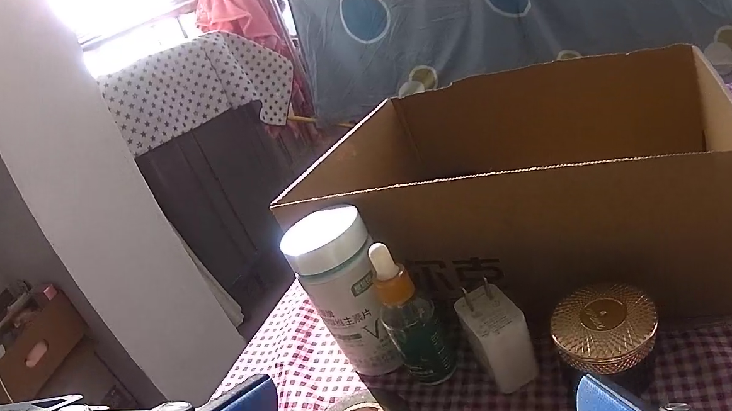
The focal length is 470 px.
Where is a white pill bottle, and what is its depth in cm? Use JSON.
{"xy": [338, 290], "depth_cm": 25.6}
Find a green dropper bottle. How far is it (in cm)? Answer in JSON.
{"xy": [414, 328], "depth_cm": 25.2}
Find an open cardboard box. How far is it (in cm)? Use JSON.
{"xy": [590, 227], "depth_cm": 22.7}
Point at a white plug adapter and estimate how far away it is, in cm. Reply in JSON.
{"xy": [499, 340], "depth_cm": 23.0}
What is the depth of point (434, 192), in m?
0.24
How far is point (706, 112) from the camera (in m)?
0.30
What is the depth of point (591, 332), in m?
0.21
